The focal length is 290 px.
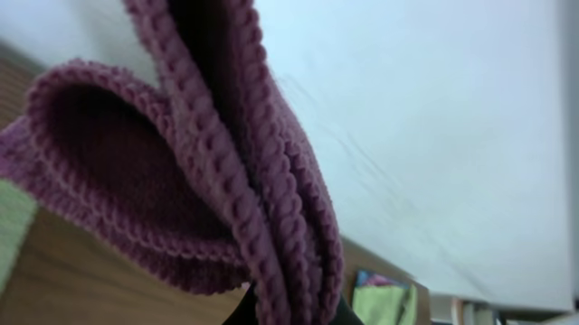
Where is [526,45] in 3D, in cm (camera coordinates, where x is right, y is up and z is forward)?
(18.3, 9.2, 22.7)

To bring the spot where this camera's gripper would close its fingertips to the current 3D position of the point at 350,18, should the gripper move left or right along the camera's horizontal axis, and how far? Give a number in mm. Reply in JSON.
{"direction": "right", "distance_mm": 45}

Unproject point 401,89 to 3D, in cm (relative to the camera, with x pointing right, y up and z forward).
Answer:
(10.4, 6.9, 27.8)

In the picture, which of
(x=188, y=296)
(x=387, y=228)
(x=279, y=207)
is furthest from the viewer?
(x=387, y=228)

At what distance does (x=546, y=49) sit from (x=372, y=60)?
0.134 metres

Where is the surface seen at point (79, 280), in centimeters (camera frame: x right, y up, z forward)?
(-17.8, -9.9, 24.4)

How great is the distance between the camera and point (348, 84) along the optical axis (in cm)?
27.7

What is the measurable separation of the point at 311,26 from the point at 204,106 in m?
0.197

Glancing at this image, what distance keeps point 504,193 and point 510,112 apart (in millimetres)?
202

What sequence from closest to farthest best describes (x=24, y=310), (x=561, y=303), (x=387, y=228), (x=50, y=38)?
(x=24, y=310)
(x=50, y=38)
(x=387, y=228)
(x=561, y=303)

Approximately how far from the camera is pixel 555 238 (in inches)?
22.27

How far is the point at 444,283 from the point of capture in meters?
1.012

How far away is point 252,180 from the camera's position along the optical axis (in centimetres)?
6.5

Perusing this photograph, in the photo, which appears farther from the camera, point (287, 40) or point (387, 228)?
point (387, 228)

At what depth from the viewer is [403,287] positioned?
72.7 centimetres

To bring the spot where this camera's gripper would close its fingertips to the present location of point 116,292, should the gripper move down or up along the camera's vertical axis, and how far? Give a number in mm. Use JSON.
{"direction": "down", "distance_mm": 84}

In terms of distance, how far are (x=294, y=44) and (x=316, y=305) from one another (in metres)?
0.224

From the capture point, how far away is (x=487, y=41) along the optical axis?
227 millimetres

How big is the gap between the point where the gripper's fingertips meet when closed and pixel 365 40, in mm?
202

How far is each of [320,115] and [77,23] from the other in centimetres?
23.5

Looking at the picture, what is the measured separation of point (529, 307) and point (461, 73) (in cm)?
145.6

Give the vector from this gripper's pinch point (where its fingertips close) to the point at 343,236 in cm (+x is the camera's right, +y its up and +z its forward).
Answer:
(10.6, -11.6, 50.3)

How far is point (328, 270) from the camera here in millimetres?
72

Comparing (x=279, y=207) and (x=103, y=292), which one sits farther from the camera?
(x=103, y=292)

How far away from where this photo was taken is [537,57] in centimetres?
23.5

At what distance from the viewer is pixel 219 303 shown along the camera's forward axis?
13.49 inches

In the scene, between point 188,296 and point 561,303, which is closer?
point 188,296
